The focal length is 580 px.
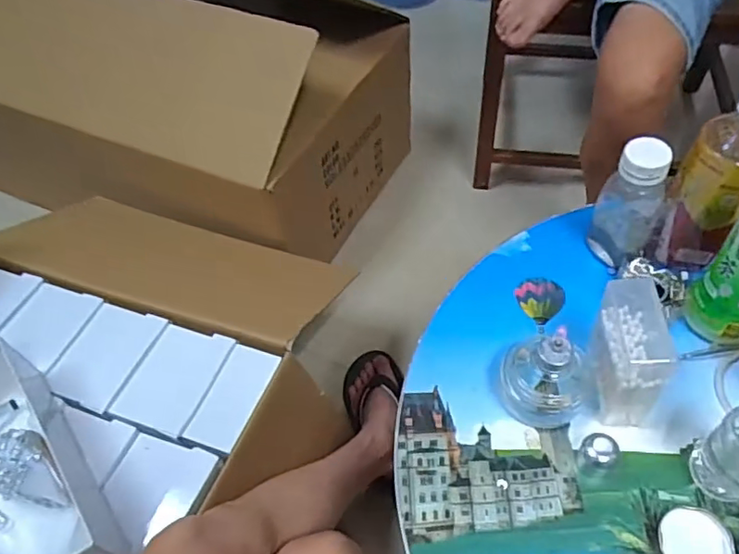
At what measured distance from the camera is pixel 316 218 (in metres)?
1.114

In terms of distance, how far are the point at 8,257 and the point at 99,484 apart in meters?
0.406

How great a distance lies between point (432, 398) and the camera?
500 mm

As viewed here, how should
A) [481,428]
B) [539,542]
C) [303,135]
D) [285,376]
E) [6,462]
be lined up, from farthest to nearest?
[303,135] > [285,376] > [6,462] > [481,428] > [539,542]

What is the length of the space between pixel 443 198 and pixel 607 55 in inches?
24.51

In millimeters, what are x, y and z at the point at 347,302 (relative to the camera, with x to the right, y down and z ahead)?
(-42, 53, 1190)

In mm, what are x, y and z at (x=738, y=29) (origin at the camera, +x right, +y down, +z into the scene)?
(635, -426, 978)

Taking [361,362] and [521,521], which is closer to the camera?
[521,521]

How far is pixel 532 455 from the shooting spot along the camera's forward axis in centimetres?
45.9

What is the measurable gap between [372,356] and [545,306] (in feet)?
1.796

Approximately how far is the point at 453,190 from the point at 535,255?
0.829 metres

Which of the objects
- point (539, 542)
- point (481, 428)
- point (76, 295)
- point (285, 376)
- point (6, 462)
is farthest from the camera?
point (76, 295)

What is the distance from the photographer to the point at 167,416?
0.710 metres

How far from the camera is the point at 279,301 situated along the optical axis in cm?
104.7

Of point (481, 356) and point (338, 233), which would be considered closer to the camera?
point (481, 356)

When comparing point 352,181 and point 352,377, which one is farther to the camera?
point 352,181

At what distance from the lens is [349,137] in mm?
1138

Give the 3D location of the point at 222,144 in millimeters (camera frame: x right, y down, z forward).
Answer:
(-285, -259, 1187)

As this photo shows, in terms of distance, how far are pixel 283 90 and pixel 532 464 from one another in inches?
38.17

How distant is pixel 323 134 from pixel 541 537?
0.808 m

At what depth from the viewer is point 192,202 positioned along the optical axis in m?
1.088

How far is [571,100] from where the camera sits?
1.532m

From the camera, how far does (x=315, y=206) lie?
1.097 meters
